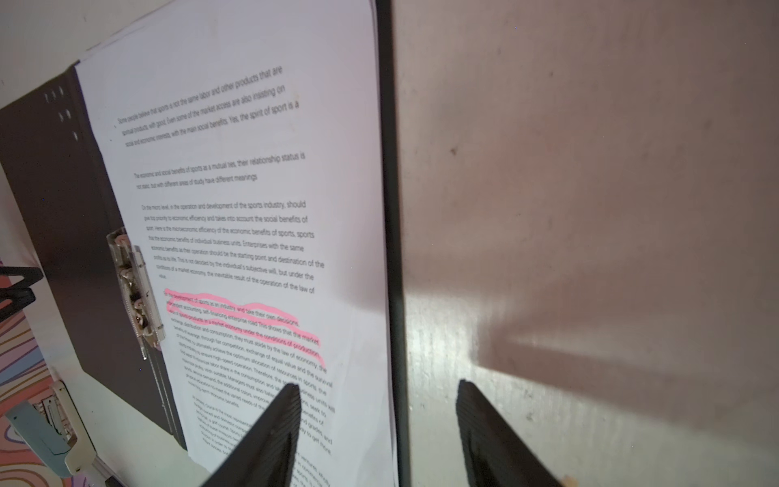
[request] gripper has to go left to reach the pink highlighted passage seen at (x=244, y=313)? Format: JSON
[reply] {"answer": true}
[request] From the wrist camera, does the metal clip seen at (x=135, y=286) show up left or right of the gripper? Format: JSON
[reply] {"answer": "left"}
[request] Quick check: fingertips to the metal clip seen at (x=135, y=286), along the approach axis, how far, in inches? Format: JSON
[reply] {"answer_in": 4.7}
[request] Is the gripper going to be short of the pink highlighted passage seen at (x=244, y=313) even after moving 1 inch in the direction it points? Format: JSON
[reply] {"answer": true}
